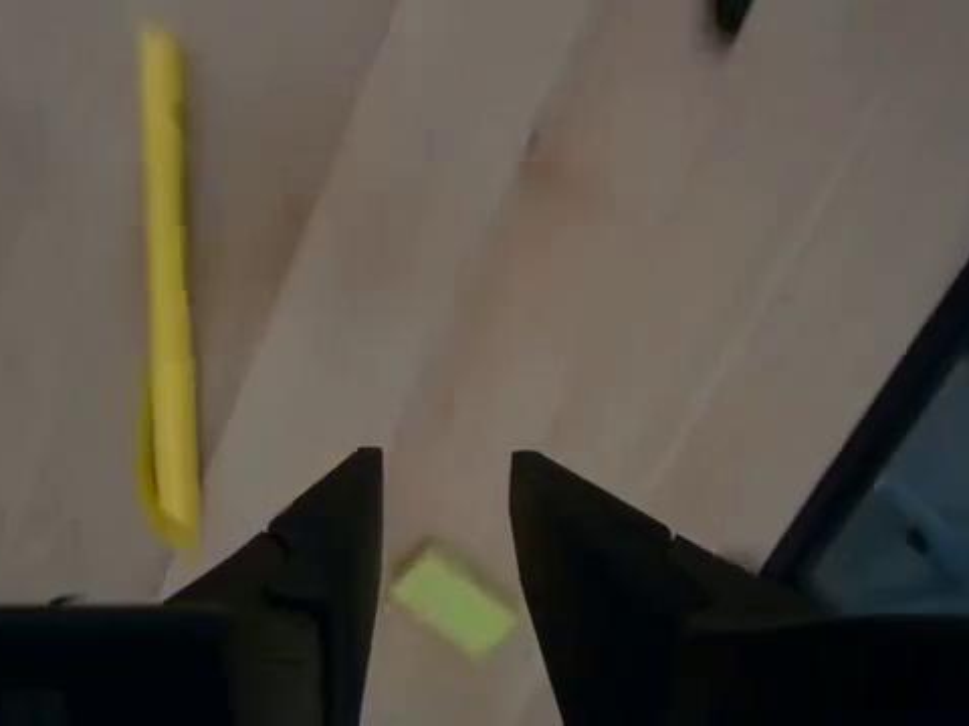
Distance from the fingertips to the small stubby yellow eraser block near (453, 601): 0.129 m.
